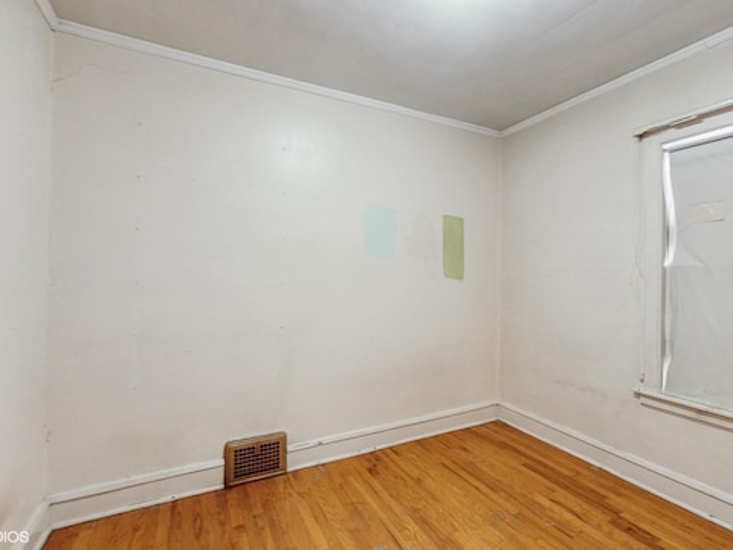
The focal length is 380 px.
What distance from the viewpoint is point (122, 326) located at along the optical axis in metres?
2.10

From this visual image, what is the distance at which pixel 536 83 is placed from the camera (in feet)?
7.82

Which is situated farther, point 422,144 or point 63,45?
point 422,144

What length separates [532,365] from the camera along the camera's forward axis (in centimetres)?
293

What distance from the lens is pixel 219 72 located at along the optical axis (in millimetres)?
2293

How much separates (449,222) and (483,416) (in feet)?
5.52

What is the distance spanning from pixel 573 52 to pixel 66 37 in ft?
8.70

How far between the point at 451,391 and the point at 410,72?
93.5 inches

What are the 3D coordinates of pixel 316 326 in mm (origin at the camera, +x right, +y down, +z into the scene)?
(-322, 343, 2556)

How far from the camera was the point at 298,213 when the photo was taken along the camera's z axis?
2.50 metres

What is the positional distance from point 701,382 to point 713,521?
0.69m

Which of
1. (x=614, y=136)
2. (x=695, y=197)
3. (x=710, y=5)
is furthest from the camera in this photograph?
(x=614, y=136)

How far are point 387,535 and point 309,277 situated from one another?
1515mm

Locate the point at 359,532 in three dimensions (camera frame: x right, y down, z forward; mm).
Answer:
(-26, 1264, 1852)

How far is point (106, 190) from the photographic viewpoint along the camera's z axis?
2064mm

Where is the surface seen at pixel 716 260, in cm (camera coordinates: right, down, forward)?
(184, -8, 183)

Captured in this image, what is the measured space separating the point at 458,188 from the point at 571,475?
220 centimetres

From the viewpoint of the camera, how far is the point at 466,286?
311cm

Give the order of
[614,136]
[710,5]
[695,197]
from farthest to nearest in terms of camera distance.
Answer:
[614,136], [695,197], [710,5]

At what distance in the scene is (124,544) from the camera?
5.99 feet

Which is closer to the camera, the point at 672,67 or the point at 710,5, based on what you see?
the point at 710,5

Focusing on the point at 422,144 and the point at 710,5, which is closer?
the point at 710,5

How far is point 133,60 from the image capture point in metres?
2.12
